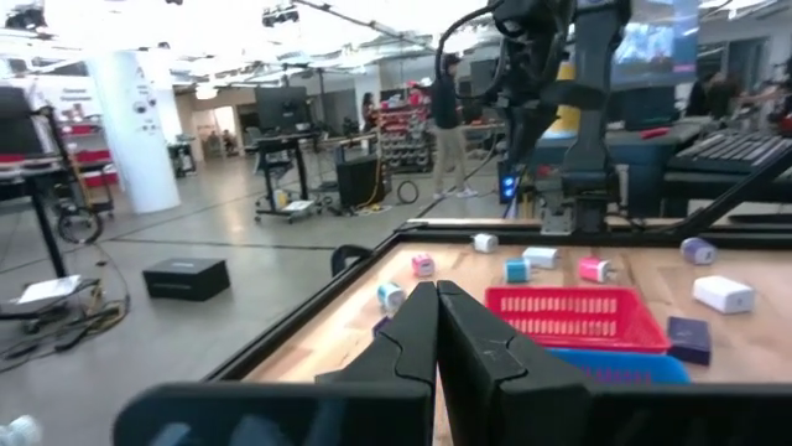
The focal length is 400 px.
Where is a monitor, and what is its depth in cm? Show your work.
Pixel: (281, 104)
Opposite edges: (257, 110), (307, 107)
Span in pixels = √((307 − 257)² + (110 − 107)²) = 50 px
True span ≈ 47.2 cm
Depth = focal length × true span ÷ span in pixels = 400 × 47.2 ÷ 50 = 377.6 cm
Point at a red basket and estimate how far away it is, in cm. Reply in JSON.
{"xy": [571, 317], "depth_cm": 43.7}
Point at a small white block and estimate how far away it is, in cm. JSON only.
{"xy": [722, 292], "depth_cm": 45.7}
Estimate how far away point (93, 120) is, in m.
4.882
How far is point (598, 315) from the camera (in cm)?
42.9
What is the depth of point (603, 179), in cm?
65.9
